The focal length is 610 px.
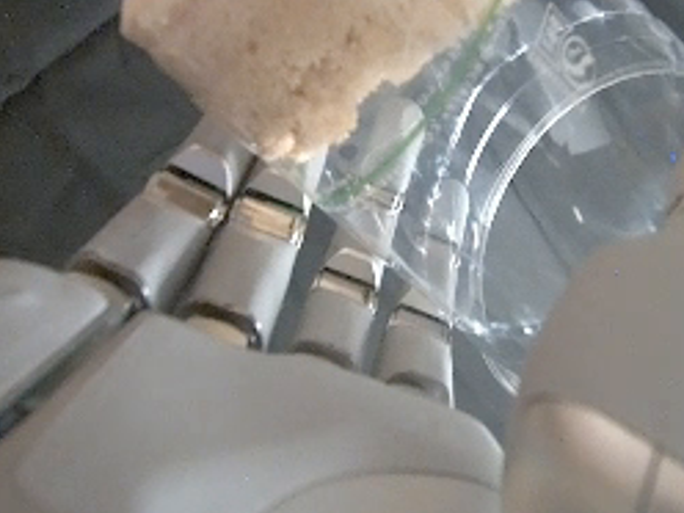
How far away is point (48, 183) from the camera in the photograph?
0.47 metres

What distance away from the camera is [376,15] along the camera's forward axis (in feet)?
0.31

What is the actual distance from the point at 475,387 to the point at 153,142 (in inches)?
15.41

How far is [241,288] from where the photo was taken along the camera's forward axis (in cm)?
10.9

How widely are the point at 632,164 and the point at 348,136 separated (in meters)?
0.05

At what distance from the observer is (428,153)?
10.6cm

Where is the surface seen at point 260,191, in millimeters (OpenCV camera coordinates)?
(-15, -12, 120)

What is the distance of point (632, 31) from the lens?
10.3cm

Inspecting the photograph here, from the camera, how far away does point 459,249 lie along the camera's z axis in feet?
0.38

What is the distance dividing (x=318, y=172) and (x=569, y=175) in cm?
4.5

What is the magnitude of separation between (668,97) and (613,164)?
0.050 ft

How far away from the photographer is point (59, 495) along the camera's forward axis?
0.06m

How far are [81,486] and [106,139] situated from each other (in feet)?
1.50

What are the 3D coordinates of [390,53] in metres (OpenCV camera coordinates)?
(0.008, -0.030, 0.097)

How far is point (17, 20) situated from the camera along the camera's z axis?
0.45m

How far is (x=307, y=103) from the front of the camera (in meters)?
0.10

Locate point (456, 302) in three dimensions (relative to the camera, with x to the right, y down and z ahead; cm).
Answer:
(2.3, 0.8, 11.9)
